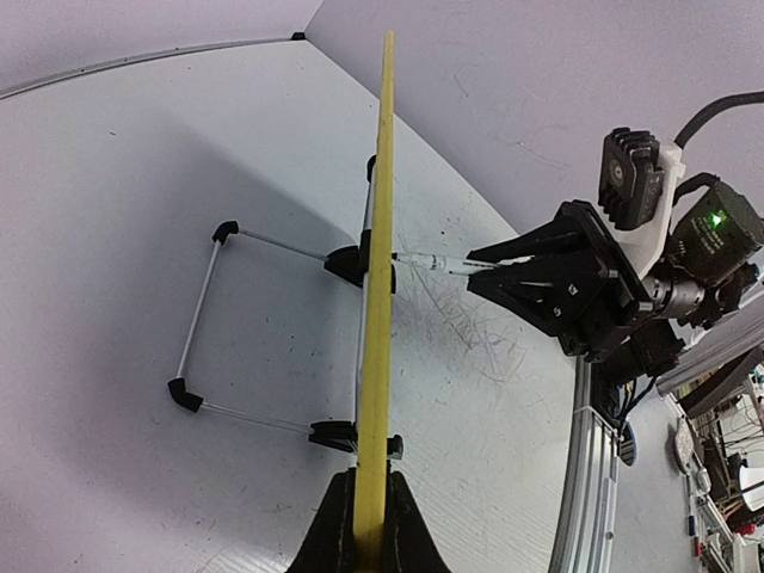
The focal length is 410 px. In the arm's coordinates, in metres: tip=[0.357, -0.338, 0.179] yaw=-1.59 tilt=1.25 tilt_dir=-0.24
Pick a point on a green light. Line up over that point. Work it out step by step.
Green light: pixel (718, 220)
Spot straight below the gripper: (215, 527)
Gap right in the picture ≈ 0.195 m
Gap up in the picture ≈ 0.136 m
Picture right, in the arm's axes = (cos(yaw), sin(yaw)) = (cos(-1.59), sin(-1.59)) = (-0.019, -1.000)
Picture up, in the arm's axes = (-sin(yaw), cos(yaw)) = (1.000, -0.019)
Move = gap right × picture right + gap up × picture up = 0.195 × (-0.019, -1.000) + 0.136 × (1.000, -0.019) = (0.132, -0.198) m
New position = tip + move = (0.357, -0.338) + (0.132, -0.198) = (0.489, -0.536) m
Length of the move = √(0.132² + (-0.198)²) = 0.238 m
Lined up before the move (within 0.02 m)? 0.238 ≥ 0.02, so no
